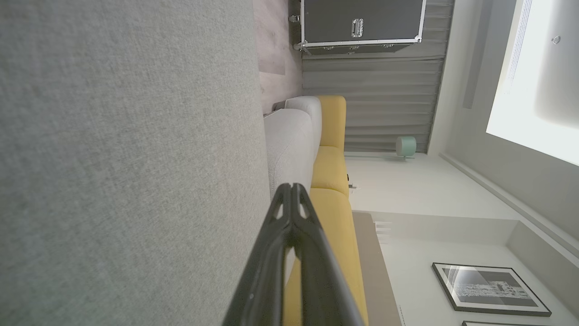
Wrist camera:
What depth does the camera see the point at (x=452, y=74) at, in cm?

Roughly 298.1 cm.

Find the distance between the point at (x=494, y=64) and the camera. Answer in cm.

Close to 242.2 cm.

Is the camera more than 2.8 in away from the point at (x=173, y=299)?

yes

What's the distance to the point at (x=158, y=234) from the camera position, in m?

Depth: 0.143 m.

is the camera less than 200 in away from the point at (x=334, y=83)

yes

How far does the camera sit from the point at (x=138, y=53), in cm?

Close to 12.4 cm.

